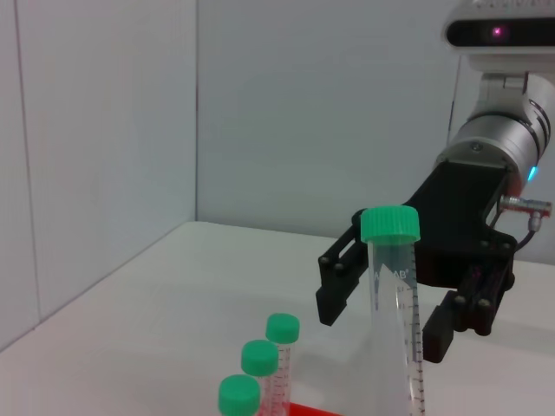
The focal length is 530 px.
### How far off is pixel (256, 383) from whoever took this picture?
About 10.3 in

### How far off is pixel (104, 257) from whoever took this picture?
About 25.0 in

### How far off is pixel (193, 139) from whoever took this picture?
About 32.9 in

### How far off is pixel (164, 159) from whoever took this picture?
About 29.4 in

### How far off is pixel (237, 272) from whoever took this picture?
About 27.0 in

### How far off is pixel (80, 284) from whoever took this picture?
About 23.4 in

### Could you estimate how far pixel (195, 359) is from the camera?
About 19.3 in

